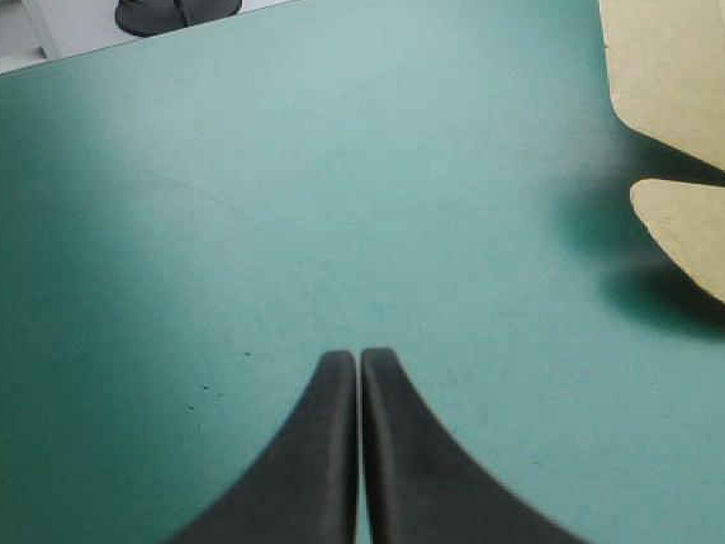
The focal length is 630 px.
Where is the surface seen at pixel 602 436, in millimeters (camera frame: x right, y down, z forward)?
(120, 82, 324)

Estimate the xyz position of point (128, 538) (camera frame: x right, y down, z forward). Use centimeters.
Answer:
(-11.0, 12.4, 30.4)

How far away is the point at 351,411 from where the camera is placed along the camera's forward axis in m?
0.10

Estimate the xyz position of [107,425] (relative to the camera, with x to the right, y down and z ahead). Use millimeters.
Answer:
(-137, 82, 343)

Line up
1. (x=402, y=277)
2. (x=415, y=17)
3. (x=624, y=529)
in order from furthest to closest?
1. (x=415, y=17)
2. (x=402, y=277)
3. (x=624, y=529)

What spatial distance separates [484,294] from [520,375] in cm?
5.9

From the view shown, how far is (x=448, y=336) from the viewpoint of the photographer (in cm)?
36.9

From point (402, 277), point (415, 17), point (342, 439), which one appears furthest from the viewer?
point (415, 17)

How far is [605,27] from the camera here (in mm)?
414

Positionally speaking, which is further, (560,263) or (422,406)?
(560,263)

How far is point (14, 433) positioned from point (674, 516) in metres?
0.33

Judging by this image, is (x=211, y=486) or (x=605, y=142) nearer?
(x=211, y=486)

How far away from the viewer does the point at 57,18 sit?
103.07 inches

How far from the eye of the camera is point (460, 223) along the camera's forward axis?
1.414 feet

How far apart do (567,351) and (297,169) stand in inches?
9.45

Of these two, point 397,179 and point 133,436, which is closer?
point 133,436

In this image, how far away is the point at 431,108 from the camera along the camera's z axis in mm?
527

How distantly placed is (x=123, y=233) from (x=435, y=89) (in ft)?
0.95

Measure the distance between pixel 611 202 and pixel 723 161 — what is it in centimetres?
7.4

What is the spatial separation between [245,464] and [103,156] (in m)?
0.30

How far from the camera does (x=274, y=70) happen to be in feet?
1.91

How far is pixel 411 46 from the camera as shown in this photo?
1.962ft

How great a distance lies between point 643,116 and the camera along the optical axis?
389 mm
